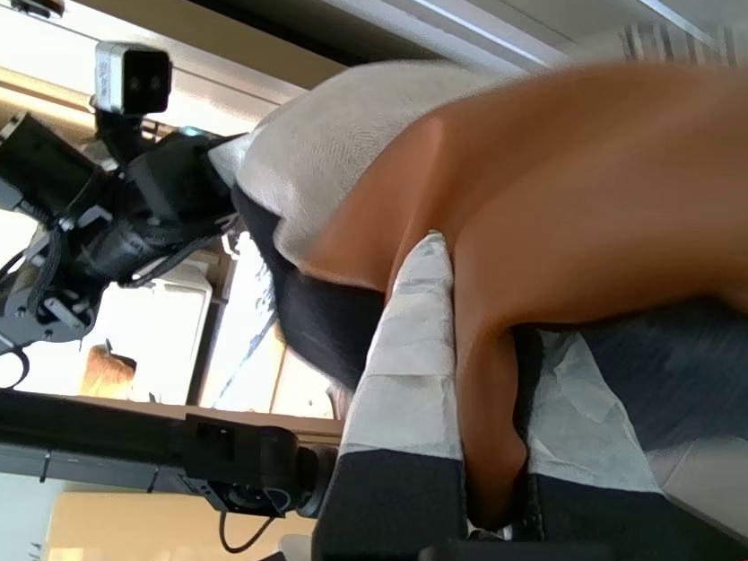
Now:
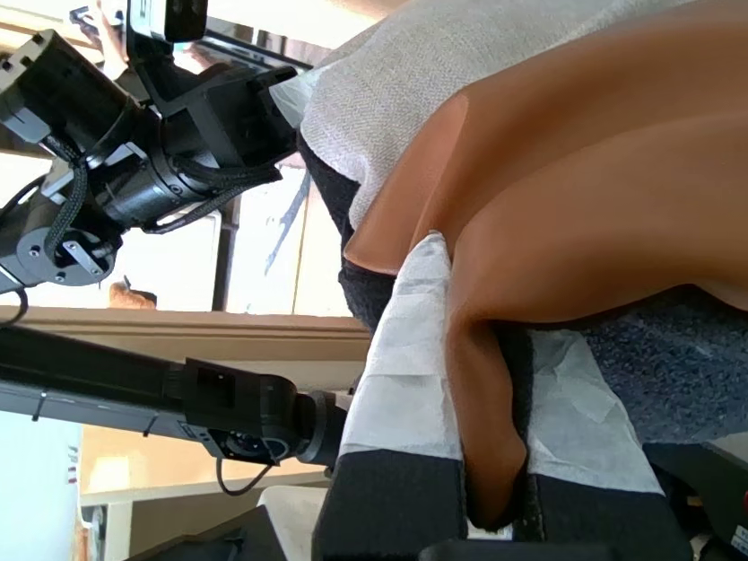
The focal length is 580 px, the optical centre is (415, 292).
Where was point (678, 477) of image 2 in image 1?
hidden
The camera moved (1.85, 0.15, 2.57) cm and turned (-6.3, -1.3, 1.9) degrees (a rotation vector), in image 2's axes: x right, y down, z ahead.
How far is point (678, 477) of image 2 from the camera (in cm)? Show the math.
Same point in image 1: hidden, so can't triangulate
Depth ≈ 63.3 cm
